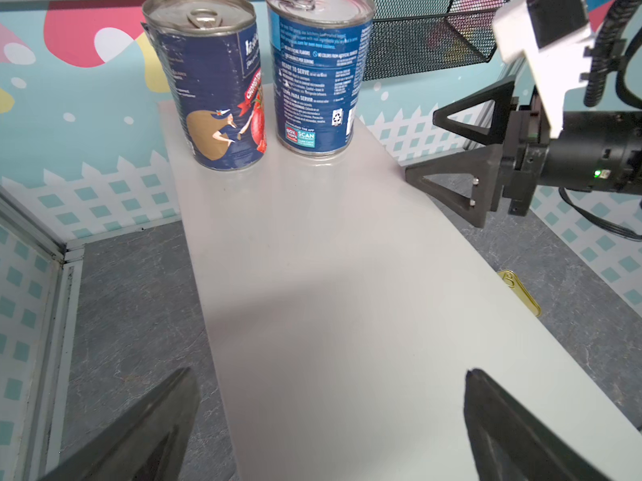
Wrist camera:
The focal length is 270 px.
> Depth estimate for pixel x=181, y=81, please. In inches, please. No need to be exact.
8 inches
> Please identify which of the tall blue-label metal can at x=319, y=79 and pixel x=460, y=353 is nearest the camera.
pixel x=460, y=353
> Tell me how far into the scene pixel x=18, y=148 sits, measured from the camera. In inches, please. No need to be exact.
18 inches
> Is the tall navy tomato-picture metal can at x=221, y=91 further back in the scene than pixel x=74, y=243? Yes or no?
no
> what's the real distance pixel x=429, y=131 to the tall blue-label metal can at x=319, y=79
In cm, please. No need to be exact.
72 centimetres
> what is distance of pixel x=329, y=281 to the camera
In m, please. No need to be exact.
0.20 metres
